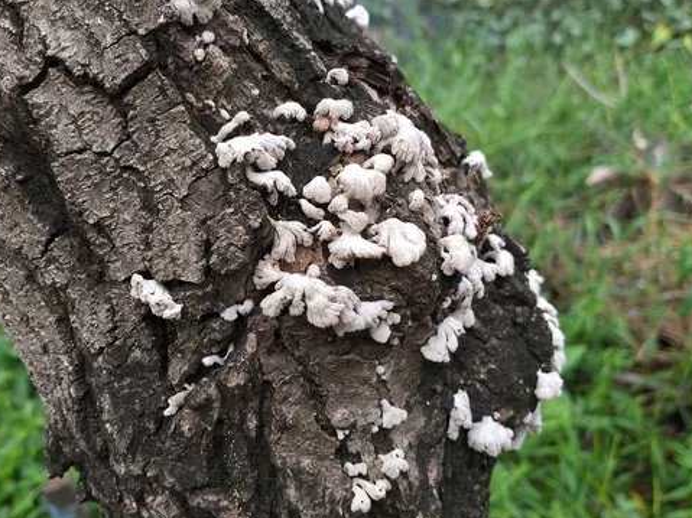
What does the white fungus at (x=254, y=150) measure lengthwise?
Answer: 0.030 metres
